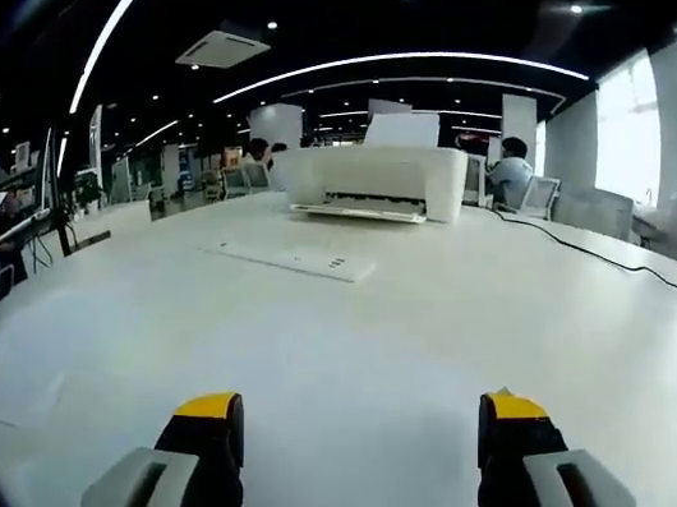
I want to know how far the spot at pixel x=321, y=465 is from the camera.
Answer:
Approximately 8.7 centimeters.
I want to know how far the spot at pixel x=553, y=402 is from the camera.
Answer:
Approximately 9.6 centimeters.
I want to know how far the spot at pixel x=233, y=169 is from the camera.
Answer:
Approximately 337.3 centimeters.
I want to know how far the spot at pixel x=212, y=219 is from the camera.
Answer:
Approximately 61.2 centimeters.
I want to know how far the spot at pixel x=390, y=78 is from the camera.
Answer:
Approximately 438.9 centimeters.
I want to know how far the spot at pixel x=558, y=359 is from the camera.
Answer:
Approximately 12.7 centimeters.
